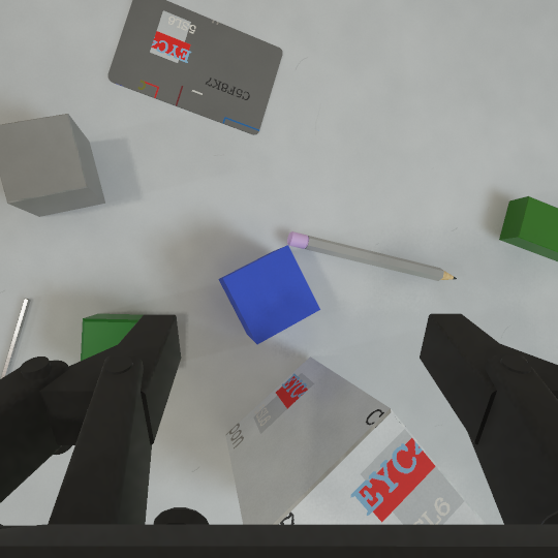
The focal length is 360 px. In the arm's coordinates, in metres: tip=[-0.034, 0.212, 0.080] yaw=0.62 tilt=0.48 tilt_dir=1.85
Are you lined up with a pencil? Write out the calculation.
Pencil: at (367, 256)
Going straight down, the gripper lands at: (250, 311)
Error right in the picture ≈ 0.073 m
Error up in the picture ≈ 0.029 m
Picture right, in the arm's axes = (cos(yaw), sin(yaw)) = (cos(0.62), sin(0.62)) = (0.814, 0.581)
Picture up, in the arm's axes = (-sin(yaw), cos(yaw)) = (-0.581, 0.814)
Move = error right * picture right + error up * picture up = 0.073 * (0.814, 0.581) + 0.029 * (-0.581, 0.814) = (0.043, 0.066) m
Target = tip + move = (-0.034, 0.212) + (0.043, 0.066) = (0.009, 0.278) m
Distance to move = sqrt(0.043^2 + 0.066^2) = 0.079 m
Lined up (within 0.02 m)? 0.079 >= 0.02, so no
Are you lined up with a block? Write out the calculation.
Block: at (270, 295)
Going straight down, the gripper lands at: (250, 311)
Error right in the picture ≈ 0.009 m
Error up in the picture ≈ 0.008 m
Picture right, in the arm's axes = (cos(yaw), sin(yaw)) = (cos(0.62), sin(0.62)) = (0.814, 0.581)
Picture up, in the arm's axes = (-sin(yaw), cos(yaw)) = (-0.581, 0.814)
Move = error right * picture right + error up * picture up = 0.009 * (0.814, 0.581) + 0.008 * (-0.581, 0.814) = (0.003, 0.012) m
Target = tip + move = (-0.034, 0.212) + (0.003, 0.012) = (-0.031, 0.224) m
Distance to move = sqrt(0.003^2 + 0.012^2) = 0.012 m
Lined up (within 0.02 m)? 0.012 < 0.02, so yes
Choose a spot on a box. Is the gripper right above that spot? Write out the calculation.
Box: at (336, 460)
Going straight down, the gripper lands at: (250, 311)
Error right in the picture ≈ 0.021 m
Error up in the picture ≈ -0.046 m
Picture right, in the arm's axes = (cos(yaw), sin(yaw)) = (cos(0.62), sin(0.62)) = (0.814, 0.581)
Picture up, in the arm's axes = (-sin(yaw), cos(yaw)) = (-0.581, 0.814)
Move = error right * picture right + error up * picture up = 0.021 * (0.814, 0.581) + (-0.046) * (-0.581, 0.814) = (0.044, -0.025) m
Target = tip + move = (-0.034, 0.212) + (0.044, -0.025) = (0.010, 0.187) m
Distance to move = sqrt(0.044^2 + (-0.025)^2) = 0.051 m
Lined up (within 0.02 m)? 0.051 >= 0.02, so no
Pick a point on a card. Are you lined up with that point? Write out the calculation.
Card: at (195, 64)
Going straight down, the gripper lands at: (250, 311)
Error right in the picture ≈ -0.026 m
Error up in the picture ≈ 0.135 m
Picture right, in the arm's axes = (cos(yaw), sin(yaw)) = (cos(0.62), sin(0.62)) = (0.814, 0.581)
Picture up, in the arm's axes = (-sin(yaw), cos(yaw)) = (-0.581, 0.814)
Move = error right * picture right + error up * picture up = -0.026 * (0.814, 0.581) + 0.135 * (-0.581, 0.814) = (-0.100, 0.095) m
Target = tip + move = (-0.034, 0.212) + (-0.100, 0.095) = (-0.134, 0.307) m
Distance to move = sqrt((-0.100)^2 + 0.095^2) = 0.138 m
Lined up (within 0.02 m)? 0.138 >= 0.02, so no
